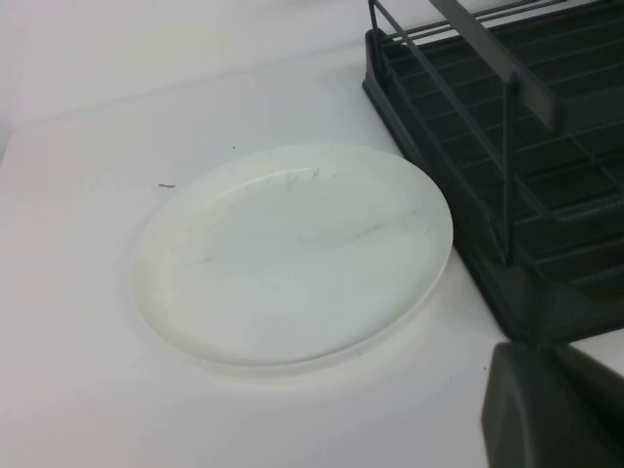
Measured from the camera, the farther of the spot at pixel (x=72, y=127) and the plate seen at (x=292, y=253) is the spot at pixel (x=72, y=127).
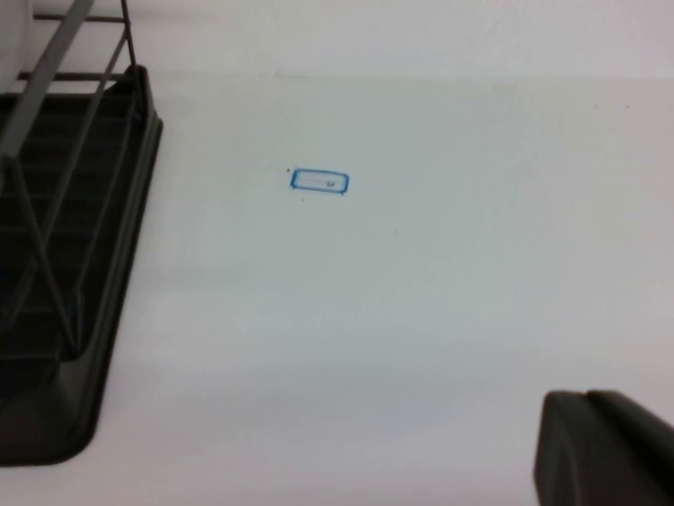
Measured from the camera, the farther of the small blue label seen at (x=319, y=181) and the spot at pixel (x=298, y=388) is the small blue label seen at (x=319, y=181).
